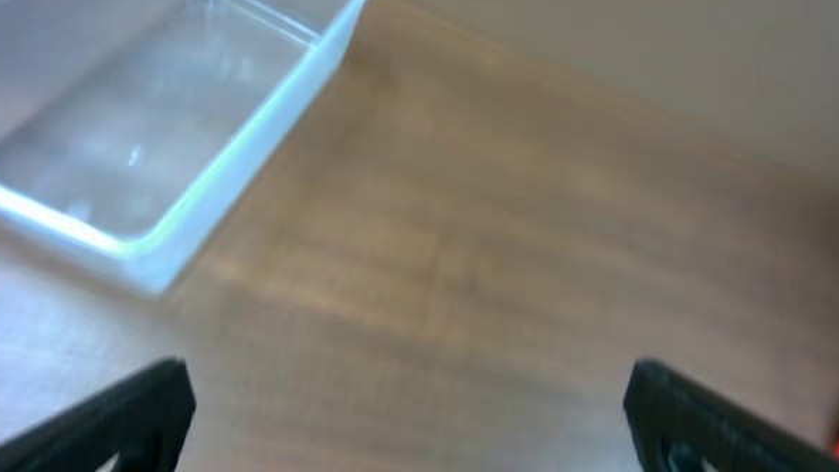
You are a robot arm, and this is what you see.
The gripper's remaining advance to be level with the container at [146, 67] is 34.0cm.
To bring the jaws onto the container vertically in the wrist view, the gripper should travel 1.6cm up.
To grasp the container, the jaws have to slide left.
